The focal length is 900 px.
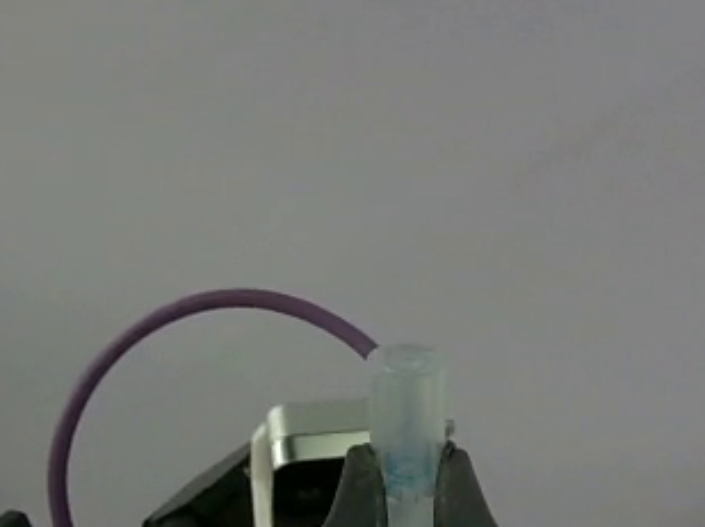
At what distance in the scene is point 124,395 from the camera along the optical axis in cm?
78.5

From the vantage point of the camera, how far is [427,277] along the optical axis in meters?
0.770

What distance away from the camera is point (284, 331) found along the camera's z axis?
774 millimetres

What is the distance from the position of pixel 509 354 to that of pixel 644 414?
0.135 meters

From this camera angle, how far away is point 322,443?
0.268 meters

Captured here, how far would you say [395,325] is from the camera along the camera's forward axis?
774 millimetres

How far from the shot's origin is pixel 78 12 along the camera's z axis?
761 millimetres

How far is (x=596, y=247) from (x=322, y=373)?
0.261 meters

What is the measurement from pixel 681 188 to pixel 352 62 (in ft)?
0.983

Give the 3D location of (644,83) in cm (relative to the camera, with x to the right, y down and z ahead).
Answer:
(24.8, -15.2, 75.1)

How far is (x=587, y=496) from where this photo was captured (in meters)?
0.781

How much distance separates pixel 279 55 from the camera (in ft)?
2.489

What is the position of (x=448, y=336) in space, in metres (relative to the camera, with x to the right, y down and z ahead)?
(0.085, 0.064, 0.774)

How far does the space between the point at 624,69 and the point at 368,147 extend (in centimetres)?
22.5

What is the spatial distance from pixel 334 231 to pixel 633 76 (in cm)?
28.5

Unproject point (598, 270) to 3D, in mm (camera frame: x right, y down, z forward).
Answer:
(215, 6, 765)

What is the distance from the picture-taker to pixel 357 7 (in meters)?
0.753

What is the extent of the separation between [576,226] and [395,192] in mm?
158
